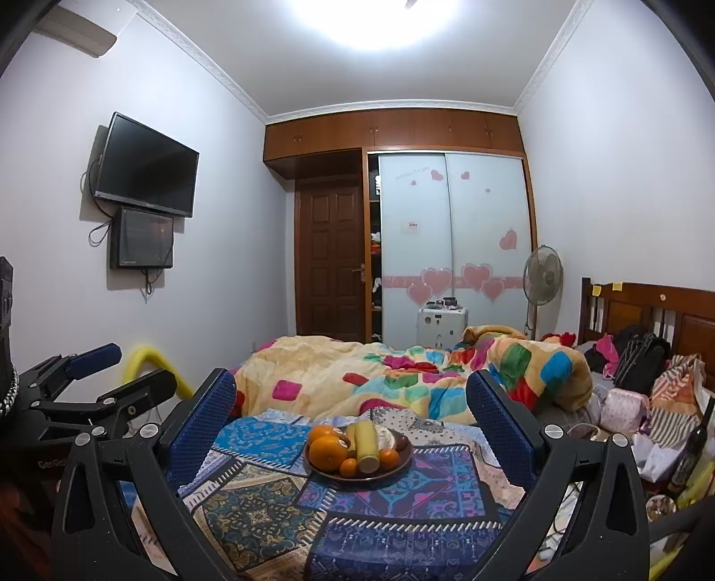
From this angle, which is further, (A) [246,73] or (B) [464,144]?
(B) [464,144]

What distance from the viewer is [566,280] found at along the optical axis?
1.56 metres

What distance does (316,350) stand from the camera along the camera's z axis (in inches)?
44.77

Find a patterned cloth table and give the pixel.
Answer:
[277,505]

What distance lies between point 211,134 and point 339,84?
1160 millimetres

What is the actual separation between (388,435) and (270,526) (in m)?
0.28

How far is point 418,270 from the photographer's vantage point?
230.2 centimetres

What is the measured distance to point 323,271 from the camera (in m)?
3.07

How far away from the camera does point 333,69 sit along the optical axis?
166.2cm

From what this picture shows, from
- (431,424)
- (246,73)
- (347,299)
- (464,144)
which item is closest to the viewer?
(431,424)

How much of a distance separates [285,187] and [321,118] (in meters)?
1.00

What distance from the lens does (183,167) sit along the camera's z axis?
4.281 feet

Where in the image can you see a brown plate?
(402, 465)

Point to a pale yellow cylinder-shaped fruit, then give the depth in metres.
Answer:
[365, 442], 0.404 metres

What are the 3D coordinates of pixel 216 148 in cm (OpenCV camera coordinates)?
(-100.7, -112.1, 169.6)

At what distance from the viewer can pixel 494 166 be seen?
206.1 cm

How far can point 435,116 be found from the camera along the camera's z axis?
6.900ft

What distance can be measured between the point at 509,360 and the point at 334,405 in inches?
23.31

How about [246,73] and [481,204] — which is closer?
[246,73]

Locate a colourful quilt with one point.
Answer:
[402,371]

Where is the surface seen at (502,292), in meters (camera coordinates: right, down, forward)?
(1.327, -0.031, 2.132)
